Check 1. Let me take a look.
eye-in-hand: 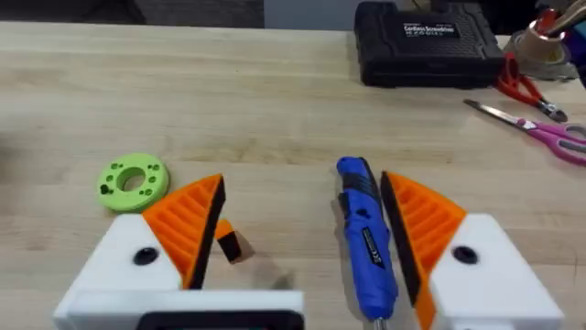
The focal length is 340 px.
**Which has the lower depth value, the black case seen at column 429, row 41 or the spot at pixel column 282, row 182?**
The spot at pixel column 282, row 182

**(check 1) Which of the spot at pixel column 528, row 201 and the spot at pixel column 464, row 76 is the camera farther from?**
The spot at pixel column 464, row 76

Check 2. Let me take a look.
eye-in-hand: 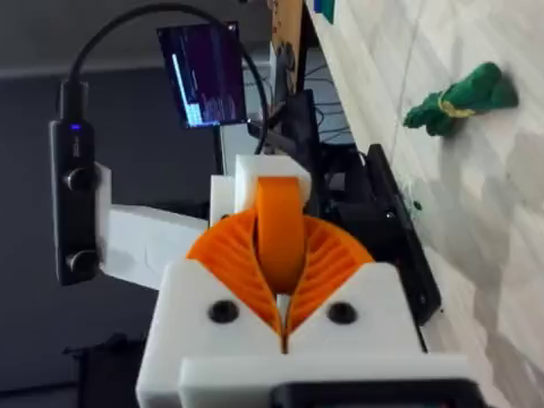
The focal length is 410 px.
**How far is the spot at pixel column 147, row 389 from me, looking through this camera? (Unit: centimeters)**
11.7 cm

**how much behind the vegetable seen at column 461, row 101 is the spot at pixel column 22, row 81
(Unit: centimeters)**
264.4 cm

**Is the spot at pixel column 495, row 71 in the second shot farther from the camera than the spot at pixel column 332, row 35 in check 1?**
No

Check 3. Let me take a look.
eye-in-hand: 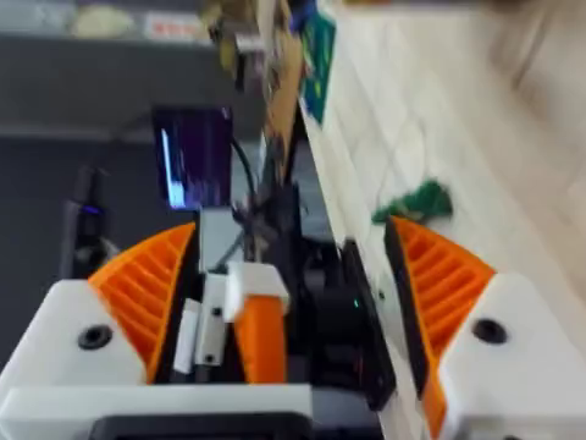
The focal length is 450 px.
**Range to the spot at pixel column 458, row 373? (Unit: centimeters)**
12.9 cm

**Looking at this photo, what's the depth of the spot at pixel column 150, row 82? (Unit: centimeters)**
311.6 cm

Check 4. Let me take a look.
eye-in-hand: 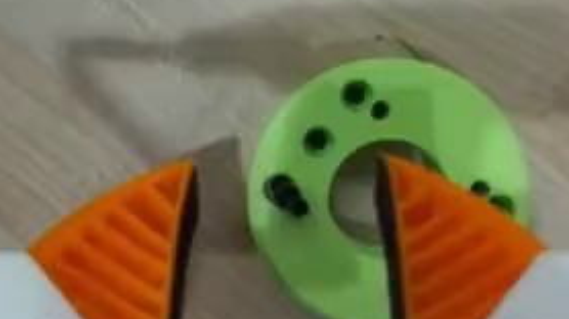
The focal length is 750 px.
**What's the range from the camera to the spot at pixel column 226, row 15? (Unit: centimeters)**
25.0 cm

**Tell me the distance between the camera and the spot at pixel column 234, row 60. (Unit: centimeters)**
25.2 cm

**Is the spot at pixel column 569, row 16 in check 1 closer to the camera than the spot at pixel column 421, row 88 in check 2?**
No

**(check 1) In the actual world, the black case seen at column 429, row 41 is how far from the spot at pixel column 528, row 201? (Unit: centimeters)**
28.9 cm

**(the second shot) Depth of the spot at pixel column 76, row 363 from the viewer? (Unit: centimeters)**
218.9 cm

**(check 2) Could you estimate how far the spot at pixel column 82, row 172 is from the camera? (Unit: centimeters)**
32.1 cm

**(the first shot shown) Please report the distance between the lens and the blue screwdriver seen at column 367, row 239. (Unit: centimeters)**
38.5 cm

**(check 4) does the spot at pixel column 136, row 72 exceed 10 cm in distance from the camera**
Yes

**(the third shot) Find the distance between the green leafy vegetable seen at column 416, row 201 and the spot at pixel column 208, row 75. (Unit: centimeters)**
301.4 cm

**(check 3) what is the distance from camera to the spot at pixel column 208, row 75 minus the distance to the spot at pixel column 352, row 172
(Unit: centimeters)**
250.2 cm

